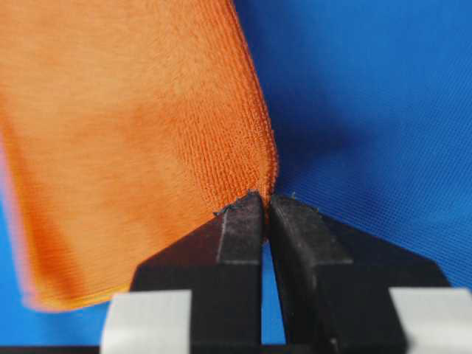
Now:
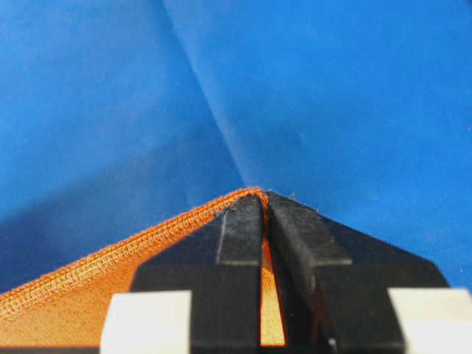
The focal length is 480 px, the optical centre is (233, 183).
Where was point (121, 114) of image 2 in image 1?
out of view
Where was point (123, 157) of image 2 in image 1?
out of view
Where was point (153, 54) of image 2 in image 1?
out of view
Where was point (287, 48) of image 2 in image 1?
out of view
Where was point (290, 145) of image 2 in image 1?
out of view
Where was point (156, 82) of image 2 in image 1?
out of view
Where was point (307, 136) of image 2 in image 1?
out of view
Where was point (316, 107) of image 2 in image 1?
out of view
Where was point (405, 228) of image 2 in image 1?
out of view
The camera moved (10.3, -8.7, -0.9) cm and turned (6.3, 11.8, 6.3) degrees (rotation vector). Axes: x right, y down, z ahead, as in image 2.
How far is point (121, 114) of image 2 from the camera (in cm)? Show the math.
Same point in image 1: out of view, so can't triangulate
Depth ~ 27.3 cm
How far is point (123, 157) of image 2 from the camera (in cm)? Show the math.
Same point in image 1: out of view, so can't triangulate
Depth ~ 26.7 cm
